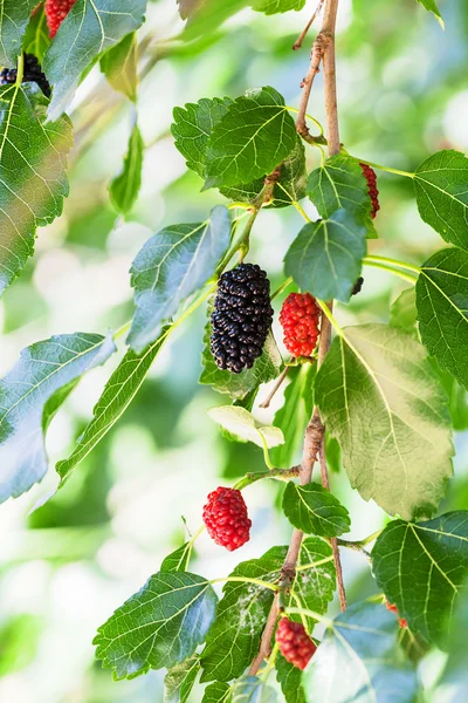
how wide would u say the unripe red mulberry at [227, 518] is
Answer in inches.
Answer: 0.5 in.
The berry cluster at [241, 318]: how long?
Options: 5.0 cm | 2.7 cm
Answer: 2.7 cm
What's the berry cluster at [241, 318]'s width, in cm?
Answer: 1.4 cm.
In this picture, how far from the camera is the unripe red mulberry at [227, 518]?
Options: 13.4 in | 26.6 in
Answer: 13.4 in
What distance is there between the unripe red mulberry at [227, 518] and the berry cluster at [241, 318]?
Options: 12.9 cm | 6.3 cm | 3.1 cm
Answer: 6.3 cm
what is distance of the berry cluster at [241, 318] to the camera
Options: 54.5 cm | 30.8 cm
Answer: 30.8 cm
